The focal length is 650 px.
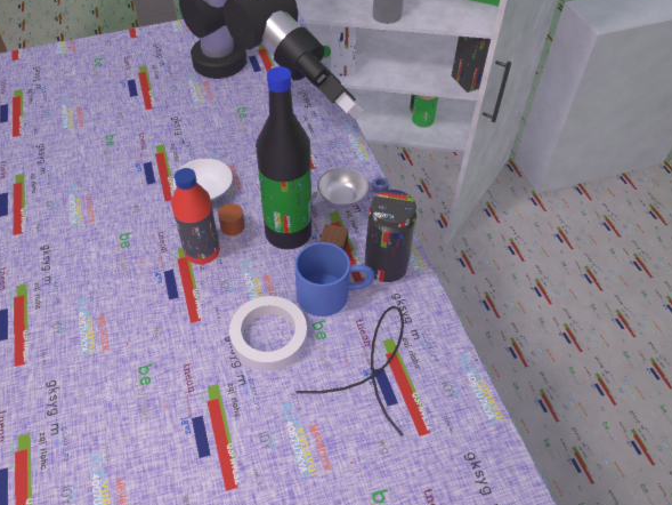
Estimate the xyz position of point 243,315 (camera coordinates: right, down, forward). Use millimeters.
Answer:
(-131, 90, 906)

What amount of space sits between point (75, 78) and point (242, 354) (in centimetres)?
75.9

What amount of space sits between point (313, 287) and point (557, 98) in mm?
1312

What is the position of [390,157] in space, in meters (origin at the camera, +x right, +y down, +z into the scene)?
(0.185, -0.325, 2.228)

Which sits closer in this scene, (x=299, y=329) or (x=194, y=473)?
(x=194, y=473)

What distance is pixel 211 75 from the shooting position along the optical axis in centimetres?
127.4

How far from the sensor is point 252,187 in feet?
3.595

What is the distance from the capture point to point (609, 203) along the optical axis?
6.912ft

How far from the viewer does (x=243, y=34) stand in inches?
41.46

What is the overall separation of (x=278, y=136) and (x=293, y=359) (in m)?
0.302

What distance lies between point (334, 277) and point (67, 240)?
43.7 centimetres

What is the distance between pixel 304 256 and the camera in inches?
36.49

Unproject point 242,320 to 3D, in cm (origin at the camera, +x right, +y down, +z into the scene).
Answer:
(-13.2, 9.6, 90.1)

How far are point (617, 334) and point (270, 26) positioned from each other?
1.297m

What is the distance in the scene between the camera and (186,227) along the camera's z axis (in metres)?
0.924

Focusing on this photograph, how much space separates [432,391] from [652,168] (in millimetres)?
1682

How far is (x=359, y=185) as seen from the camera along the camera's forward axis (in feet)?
3.552

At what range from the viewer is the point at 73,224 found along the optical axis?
1038 mm

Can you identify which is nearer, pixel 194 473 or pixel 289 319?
pixel 194 473

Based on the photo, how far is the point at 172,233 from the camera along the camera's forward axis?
102.9cm
